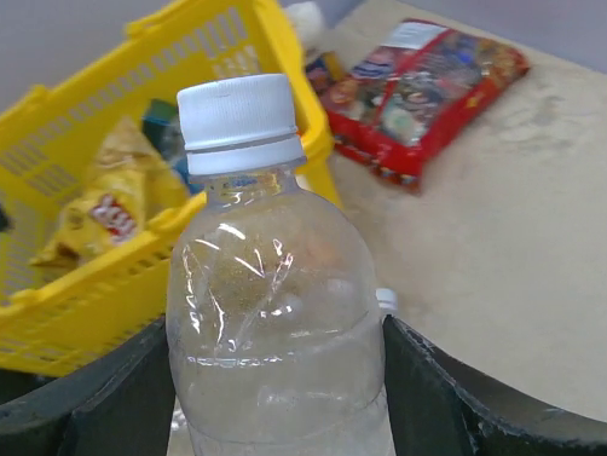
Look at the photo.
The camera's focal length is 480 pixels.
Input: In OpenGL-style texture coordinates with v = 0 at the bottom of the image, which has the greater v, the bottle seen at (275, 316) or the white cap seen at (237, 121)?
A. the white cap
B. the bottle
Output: A. the white cap
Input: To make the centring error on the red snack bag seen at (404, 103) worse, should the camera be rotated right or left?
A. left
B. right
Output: A. left
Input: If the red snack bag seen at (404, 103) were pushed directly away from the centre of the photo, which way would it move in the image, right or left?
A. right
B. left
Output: A. right
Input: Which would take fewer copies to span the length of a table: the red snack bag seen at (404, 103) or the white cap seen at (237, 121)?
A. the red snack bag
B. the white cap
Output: A. the red snack bag
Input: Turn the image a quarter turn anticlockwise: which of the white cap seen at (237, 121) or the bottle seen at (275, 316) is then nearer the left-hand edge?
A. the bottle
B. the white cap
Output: B. the white cap
